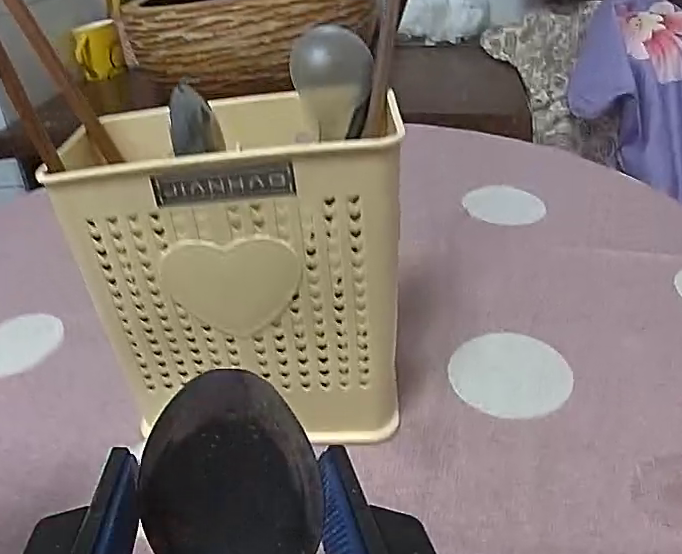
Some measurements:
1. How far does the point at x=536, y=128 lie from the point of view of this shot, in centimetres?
70.3 centimeters
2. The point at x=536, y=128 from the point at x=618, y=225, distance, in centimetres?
28.1 centimeters
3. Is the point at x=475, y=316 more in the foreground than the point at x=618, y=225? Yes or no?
Yes
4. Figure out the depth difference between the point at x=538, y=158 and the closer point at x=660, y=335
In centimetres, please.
22.6 centimeters
